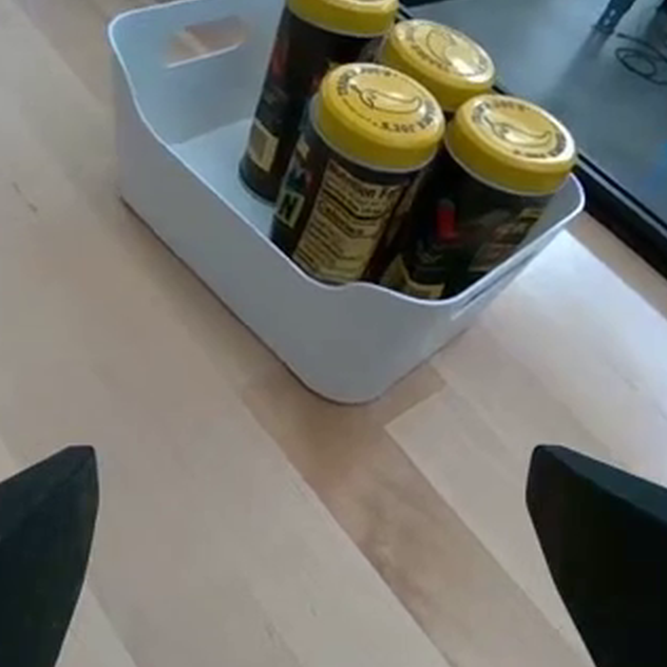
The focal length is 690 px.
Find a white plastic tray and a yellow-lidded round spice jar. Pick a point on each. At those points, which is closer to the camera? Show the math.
White plastic tray: at (351, 334), depth ≈ 26.4 cm
Yellow-lidded round spice jar: at (370, 138), depth ≈ 24.0 cm
Compare the depths: 24.0 < 26.4
Closer to the camera: yellow-lidded round spice jar
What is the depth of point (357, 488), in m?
0.283
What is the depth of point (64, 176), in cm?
34.9
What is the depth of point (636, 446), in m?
0.332
